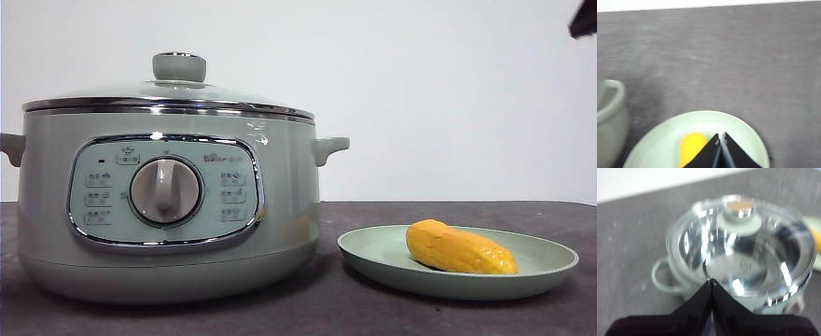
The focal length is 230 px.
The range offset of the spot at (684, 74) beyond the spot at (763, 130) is 0.15 meters.
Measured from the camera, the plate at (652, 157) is 0.35 meters away.
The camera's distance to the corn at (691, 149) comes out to 0.31 meters.
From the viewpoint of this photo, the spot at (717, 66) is 0.51 meters away.
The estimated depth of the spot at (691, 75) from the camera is 0.50 meters.
